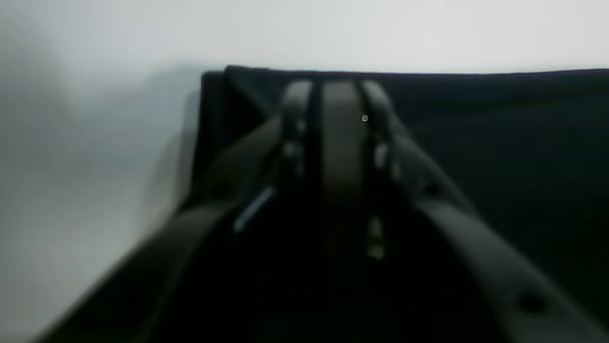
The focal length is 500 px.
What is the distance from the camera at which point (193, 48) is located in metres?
0.215

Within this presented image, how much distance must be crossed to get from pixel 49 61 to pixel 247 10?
3.41 inches

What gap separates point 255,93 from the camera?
7.74 inches

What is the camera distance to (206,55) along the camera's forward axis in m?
0.214

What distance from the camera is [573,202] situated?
0.626 feet

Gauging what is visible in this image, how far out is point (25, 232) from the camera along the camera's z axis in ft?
0.674

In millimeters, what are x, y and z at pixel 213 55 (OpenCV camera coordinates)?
(-39, -51, 214)

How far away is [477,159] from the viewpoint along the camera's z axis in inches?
7.38

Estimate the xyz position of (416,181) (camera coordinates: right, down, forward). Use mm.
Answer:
(20, 1, 88)

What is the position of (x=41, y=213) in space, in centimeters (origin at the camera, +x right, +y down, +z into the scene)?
(-10.5, 1.6, 20.6)

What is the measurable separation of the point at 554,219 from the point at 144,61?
7.08 inches

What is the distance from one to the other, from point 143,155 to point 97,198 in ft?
0.080

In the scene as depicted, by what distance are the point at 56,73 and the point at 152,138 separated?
5.0cm

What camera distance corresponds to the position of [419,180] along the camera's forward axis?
0.288 feet

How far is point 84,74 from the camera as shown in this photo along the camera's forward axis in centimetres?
21.3

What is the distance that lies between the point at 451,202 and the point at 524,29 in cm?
16.9

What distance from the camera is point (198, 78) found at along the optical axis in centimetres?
21.4

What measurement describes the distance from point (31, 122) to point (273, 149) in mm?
155
